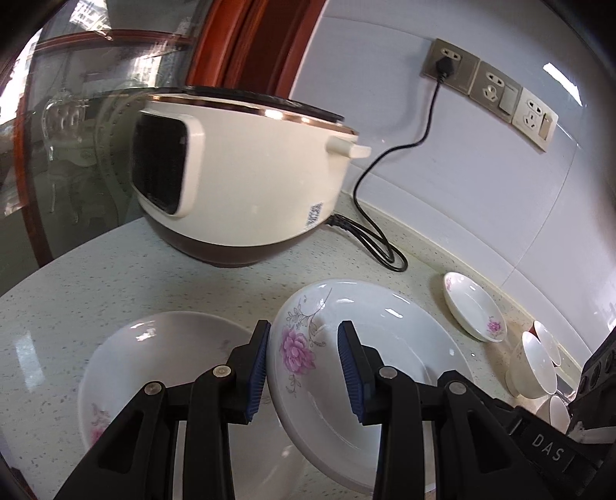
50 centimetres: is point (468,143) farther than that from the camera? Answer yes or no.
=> No.
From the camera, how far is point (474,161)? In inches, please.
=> Roughly 11.1 inches.
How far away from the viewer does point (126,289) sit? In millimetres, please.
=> Roughly 170 millimetres.
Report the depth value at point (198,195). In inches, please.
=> Roughly 6.4 inches.
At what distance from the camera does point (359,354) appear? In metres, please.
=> Roughly 0.092 metres.
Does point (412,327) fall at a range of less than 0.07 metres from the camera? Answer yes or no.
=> No.
